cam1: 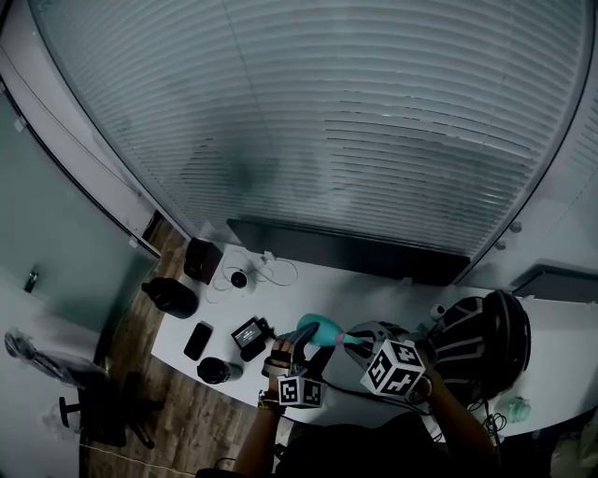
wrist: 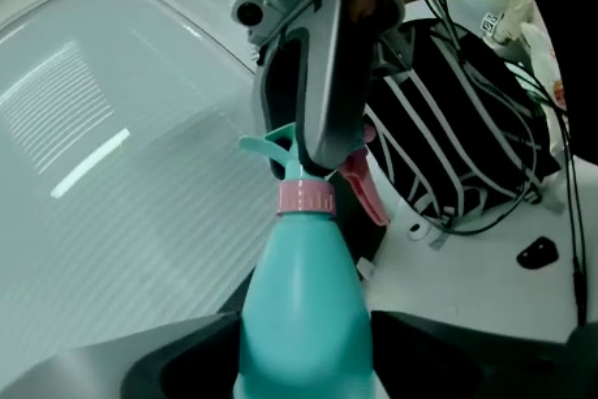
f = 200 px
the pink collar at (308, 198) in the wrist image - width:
15 millimetres
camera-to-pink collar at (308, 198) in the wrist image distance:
86 millimetres
